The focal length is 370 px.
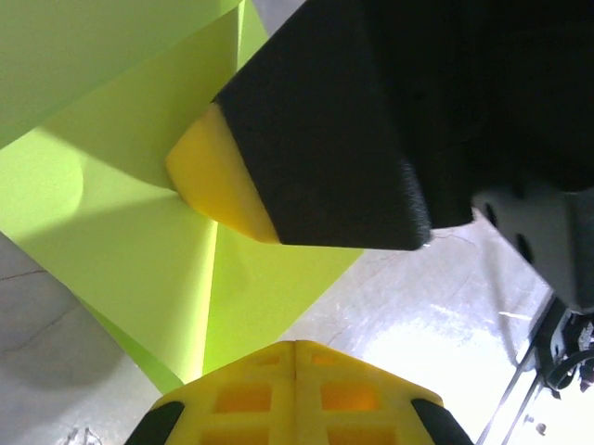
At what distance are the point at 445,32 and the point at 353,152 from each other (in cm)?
2.7

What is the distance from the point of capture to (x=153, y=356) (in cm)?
10.7

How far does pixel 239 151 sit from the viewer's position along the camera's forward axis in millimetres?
76

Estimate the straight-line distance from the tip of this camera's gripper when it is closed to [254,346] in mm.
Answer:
39

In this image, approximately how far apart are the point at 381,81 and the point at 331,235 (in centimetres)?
3.4

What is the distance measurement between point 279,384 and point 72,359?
60 mm

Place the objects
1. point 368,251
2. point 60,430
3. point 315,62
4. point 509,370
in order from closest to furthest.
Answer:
point 315,62, point 60,430, point 368,251, point 509,370

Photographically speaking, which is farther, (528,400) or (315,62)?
(528,400)

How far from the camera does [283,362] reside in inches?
3.09

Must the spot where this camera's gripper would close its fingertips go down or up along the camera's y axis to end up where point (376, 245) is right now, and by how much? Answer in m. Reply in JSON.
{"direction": "up", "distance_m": 0.030}

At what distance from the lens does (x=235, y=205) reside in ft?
0.277

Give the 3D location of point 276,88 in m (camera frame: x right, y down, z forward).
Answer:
(-0.003, -0.026, 0.069)

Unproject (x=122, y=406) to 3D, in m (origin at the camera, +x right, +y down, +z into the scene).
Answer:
(-0.048, 0.052, 0.102)

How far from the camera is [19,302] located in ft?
0.286

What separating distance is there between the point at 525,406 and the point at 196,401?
307 mm

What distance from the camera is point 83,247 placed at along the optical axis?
0.094 meters

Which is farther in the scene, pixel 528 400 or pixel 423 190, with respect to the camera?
pixel 528 400

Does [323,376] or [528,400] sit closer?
[323,376]

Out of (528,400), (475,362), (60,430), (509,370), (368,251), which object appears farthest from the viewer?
(528,400)

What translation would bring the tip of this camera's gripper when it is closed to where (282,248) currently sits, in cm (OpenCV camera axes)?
(-0.4, -2.6, 4.1)

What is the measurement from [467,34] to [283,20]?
0.084 meters

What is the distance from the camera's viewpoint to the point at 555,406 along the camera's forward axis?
1.022ft

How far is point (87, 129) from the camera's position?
0.302ft

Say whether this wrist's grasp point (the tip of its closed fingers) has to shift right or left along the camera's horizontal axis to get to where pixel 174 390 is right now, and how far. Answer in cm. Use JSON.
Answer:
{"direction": "left", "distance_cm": 2.3}

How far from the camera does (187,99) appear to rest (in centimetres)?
10.8

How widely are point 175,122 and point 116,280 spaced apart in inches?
1.88

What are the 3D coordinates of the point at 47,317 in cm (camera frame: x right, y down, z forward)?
(-6.1, 2.4, 9.1)
